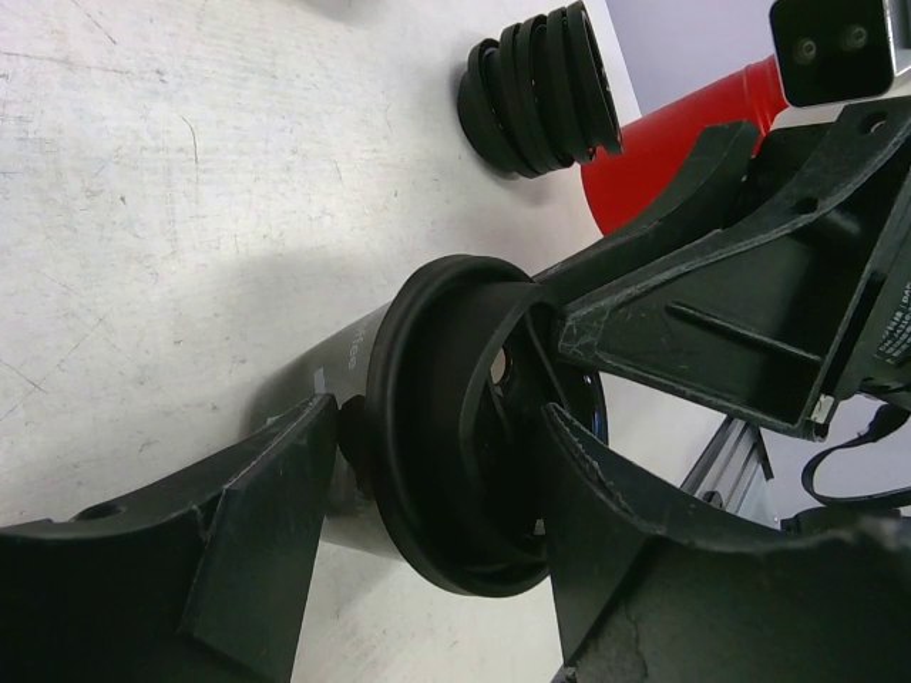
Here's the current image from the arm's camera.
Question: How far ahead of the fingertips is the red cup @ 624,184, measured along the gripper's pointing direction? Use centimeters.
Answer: 30.8

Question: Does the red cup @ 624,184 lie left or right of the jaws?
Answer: right

